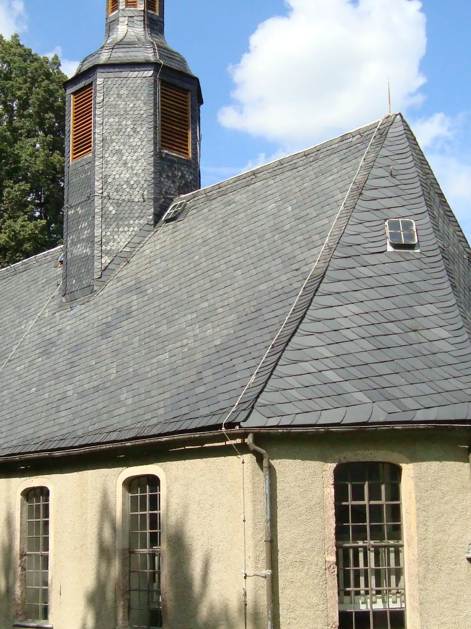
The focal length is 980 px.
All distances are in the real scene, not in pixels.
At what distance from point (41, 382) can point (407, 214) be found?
7.16 metres

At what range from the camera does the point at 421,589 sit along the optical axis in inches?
459

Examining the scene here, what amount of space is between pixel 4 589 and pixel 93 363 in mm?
3883

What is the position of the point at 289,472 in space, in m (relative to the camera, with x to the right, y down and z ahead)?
(0.63, 1.87, 11.76)

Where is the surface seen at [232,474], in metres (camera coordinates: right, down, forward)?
(-0.04, 1.93, 11.95)

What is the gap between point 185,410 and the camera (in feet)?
42.1

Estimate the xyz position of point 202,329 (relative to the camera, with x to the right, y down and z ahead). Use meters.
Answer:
(-0.49, 0.22, 14.66)

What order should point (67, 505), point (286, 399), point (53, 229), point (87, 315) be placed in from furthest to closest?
point (53, 229) → point (87, 315) → point (67, 505) → point (286, 399)

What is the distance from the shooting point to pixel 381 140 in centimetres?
1583

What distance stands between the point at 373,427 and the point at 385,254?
321 centimetres

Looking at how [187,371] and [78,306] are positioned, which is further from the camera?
[78,306]

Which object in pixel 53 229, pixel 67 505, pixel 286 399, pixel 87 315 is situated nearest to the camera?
pixel 286 399

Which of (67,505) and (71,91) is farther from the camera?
(71,91)

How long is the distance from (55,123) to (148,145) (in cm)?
1316

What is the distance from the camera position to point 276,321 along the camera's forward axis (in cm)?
1334

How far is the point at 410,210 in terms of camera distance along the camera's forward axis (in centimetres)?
1464

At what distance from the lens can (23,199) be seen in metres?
30.9

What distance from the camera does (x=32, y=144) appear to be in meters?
31.1

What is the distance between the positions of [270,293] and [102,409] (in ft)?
10.1

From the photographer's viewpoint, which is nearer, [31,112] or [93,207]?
[93,207]

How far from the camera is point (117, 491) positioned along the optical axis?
13.7 meters

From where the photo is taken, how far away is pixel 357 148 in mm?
16069

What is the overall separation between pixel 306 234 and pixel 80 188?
7.17m
